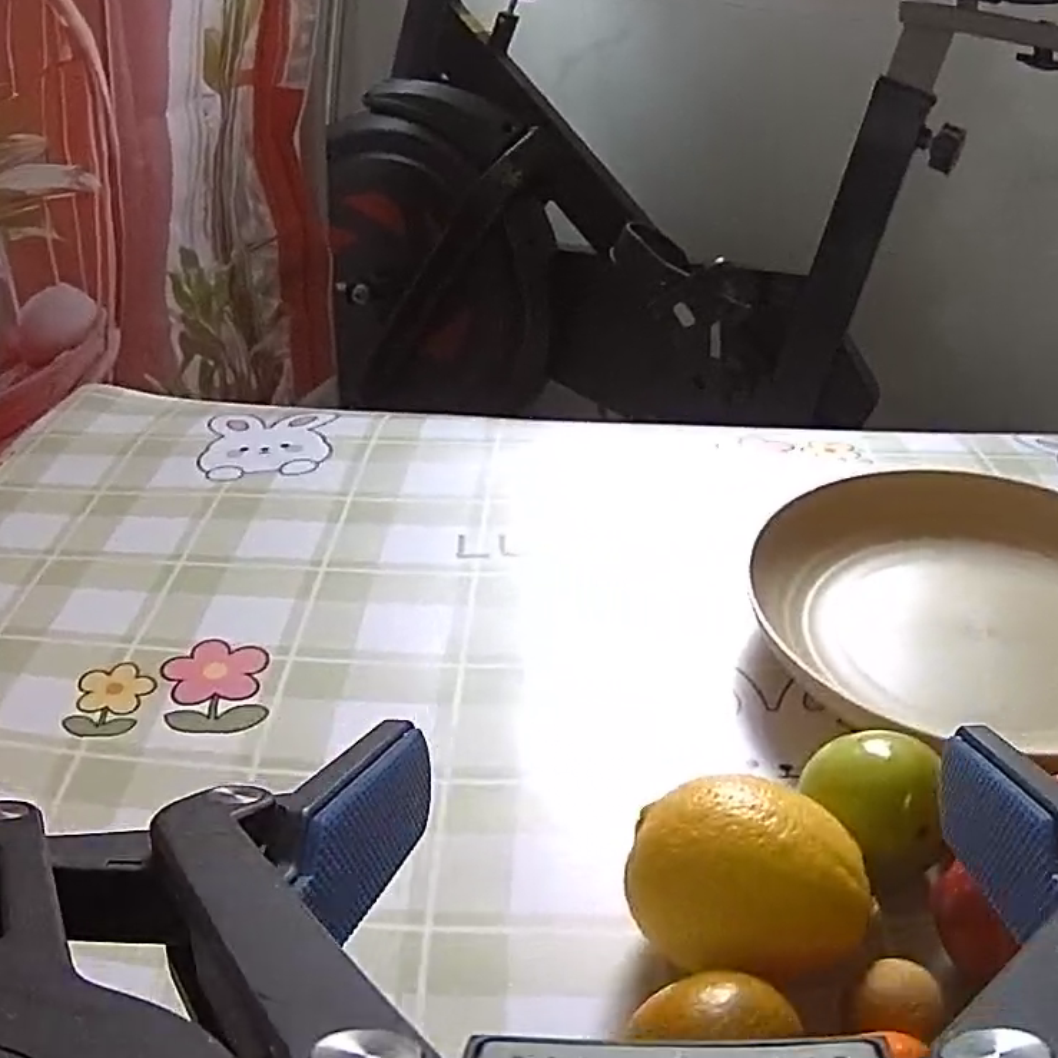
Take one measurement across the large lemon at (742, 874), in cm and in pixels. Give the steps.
Real size ≈ 6.1 cm
Opposite edges: (627, 864), (868, 885)
Size in pixels = √((868 − 627)² + (885 − 864)²) = 242 px
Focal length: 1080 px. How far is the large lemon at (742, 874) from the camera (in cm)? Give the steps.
Distance from the camera = focal length × real size / size in pixels = 1080 × 6.1 / 242 = 27.2 cm
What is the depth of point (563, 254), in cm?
127.5
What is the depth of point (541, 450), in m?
0.546
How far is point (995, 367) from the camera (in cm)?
144.6
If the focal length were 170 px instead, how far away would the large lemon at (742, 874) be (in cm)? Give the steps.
Distance from the camera = focal length × real size / size in pixels = 170 × 6.1 / 242 = 4.3 cm
